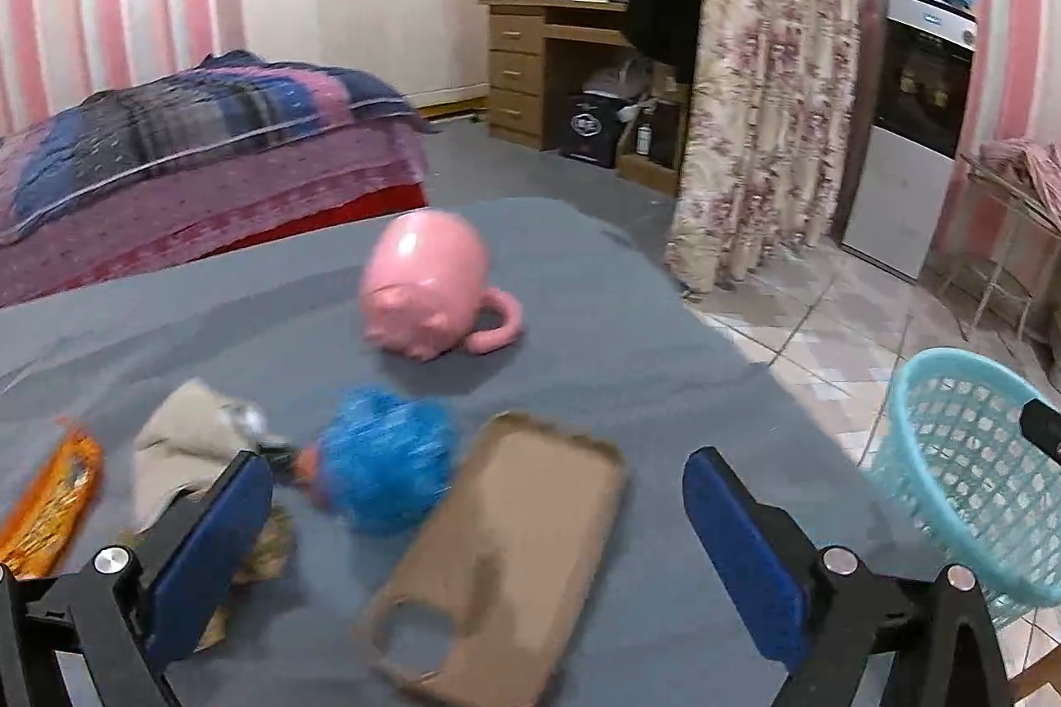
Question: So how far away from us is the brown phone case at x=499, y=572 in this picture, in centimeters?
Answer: 19.6 cm

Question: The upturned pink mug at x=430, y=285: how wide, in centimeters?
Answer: 8.3 cm

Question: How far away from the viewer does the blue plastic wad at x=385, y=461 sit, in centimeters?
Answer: 18.5 cm

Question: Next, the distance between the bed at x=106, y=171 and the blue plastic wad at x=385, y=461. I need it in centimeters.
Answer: 106.7 cm

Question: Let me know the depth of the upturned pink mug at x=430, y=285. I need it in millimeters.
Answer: 288 mm

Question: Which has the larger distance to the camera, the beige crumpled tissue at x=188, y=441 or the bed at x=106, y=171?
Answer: the bed

